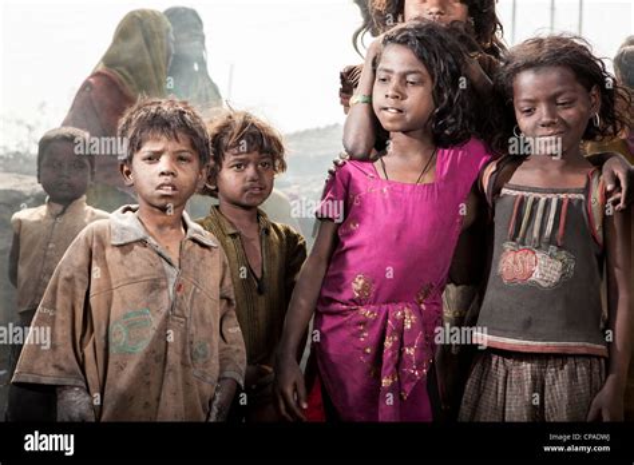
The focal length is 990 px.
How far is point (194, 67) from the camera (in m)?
2.930
